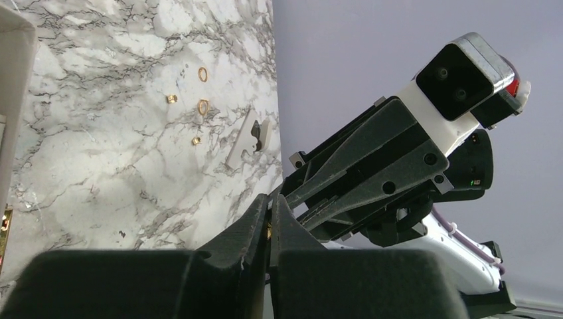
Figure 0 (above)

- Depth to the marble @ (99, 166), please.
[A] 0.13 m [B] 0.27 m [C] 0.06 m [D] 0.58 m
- B
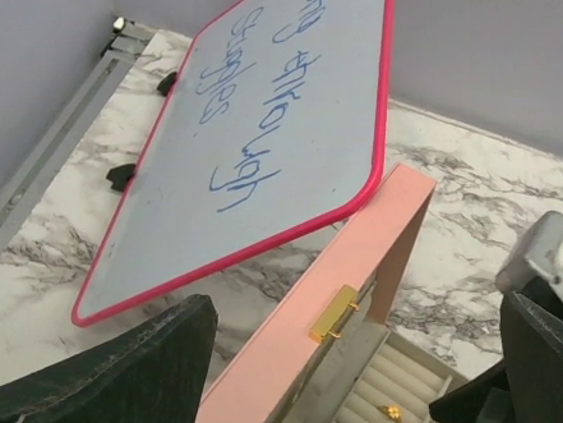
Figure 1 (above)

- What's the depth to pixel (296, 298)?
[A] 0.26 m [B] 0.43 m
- A
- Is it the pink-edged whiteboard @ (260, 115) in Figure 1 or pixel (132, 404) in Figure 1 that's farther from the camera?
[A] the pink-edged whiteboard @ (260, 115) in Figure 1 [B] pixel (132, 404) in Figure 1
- A
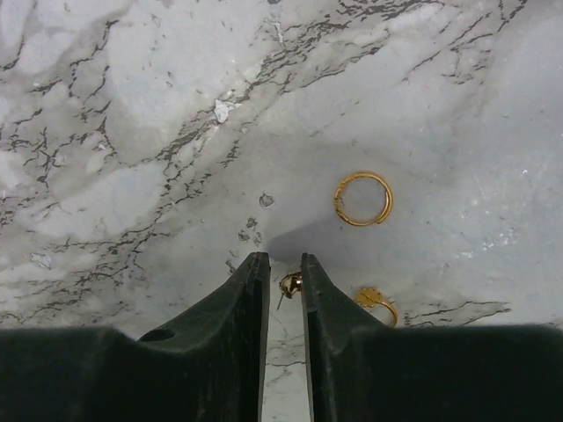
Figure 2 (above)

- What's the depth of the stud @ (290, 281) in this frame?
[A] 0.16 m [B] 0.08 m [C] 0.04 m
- A
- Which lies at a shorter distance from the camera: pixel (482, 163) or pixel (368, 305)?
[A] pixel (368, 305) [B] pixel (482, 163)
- B
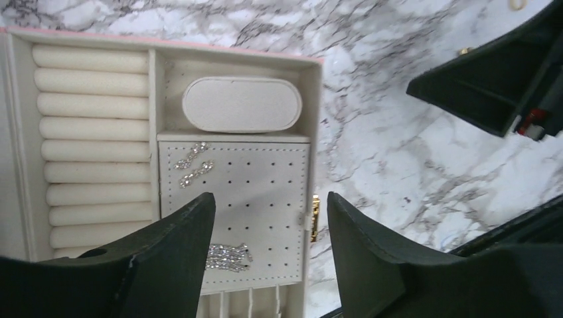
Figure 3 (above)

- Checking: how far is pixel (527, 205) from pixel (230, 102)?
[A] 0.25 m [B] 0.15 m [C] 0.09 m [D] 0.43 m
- D
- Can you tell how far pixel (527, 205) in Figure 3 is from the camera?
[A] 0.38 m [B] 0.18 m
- A
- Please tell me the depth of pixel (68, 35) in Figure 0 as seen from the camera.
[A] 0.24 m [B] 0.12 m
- A
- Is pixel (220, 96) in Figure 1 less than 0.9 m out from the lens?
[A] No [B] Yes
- B
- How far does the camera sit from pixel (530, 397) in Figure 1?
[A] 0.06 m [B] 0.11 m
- B
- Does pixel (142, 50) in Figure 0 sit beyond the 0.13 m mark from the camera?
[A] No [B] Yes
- B
